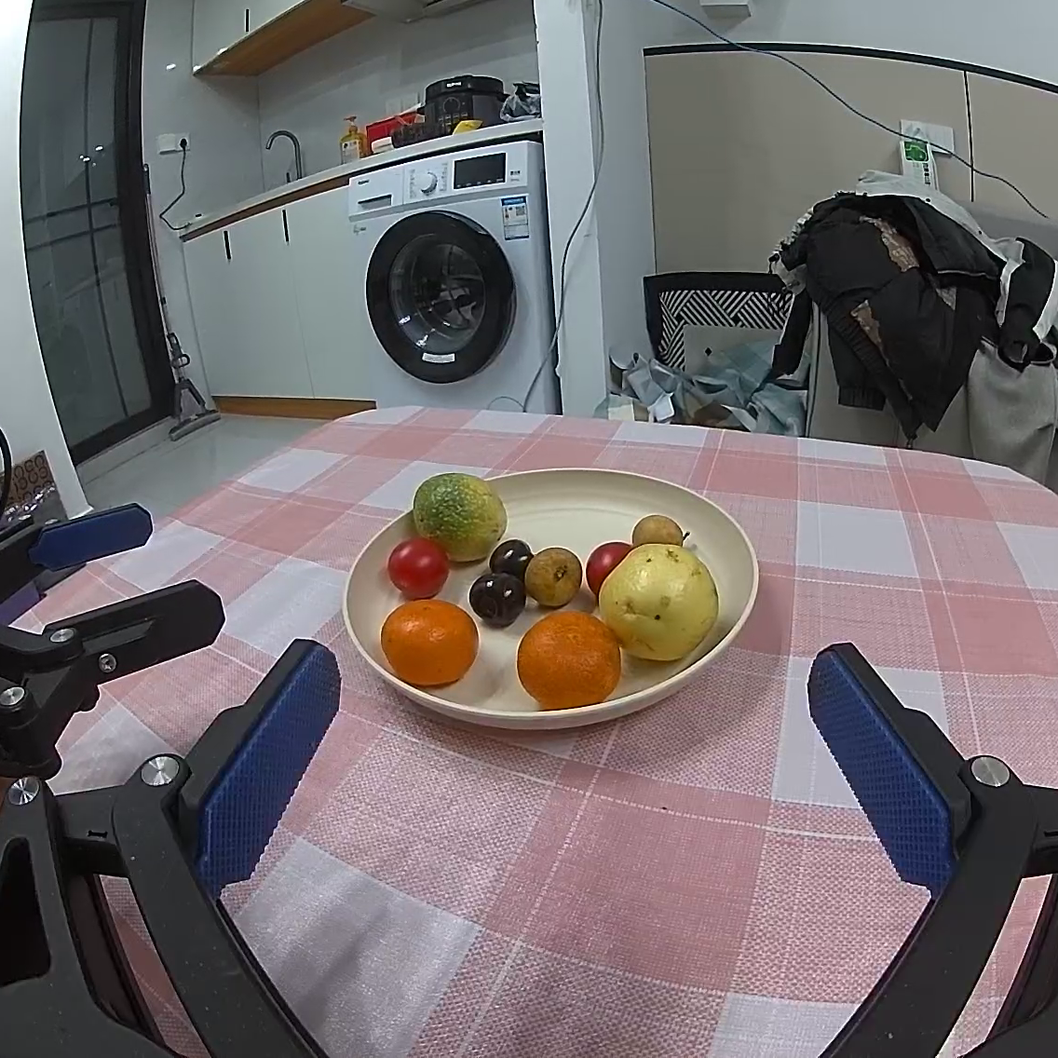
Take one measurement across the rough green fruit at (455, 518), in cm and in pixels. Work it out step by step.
Physical size ~ 4.1 cm
Opposite edges: (436, 542), (485, 481)
Size in the image = sqrt((485 - 436)**2 + (542 - 481)**2) = 78 px
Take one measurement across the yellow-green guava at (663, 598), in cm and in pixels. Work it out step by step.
Physical size ~ 4.2 cm
Opposite edges: (615, 633), (707, 568)
Size in the image = sqrt((707 - 615)**2 + (633 - 568)**2) = 113 px
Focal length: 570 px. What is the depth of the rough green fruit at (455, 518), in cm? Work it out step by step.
Distance = focal length * physical size / size in the image = 570 * 4.1 / 78 = 30.0 cm
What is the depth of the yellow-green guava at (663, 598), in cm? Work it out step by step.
Distance = focal length * physical size / size in the image = 570 * 4.2 / 113 = 21.2 cm
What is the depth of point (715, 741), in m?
0.19
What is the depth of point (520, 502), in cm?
34.0
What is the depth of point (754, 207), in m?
1.51
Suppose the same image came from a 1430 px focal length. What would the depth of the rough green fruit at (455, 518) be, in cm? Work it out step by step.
Distance = focal length * physical size / size in the image = 1430 * 4.1 / 78 = 75.2 cm
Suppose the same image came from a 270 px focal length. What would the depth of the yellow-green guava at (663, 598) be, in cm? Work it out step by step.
Distance = focal length * physical size / size in the image = 270 * 4.2 / 113 = 10.0 cm
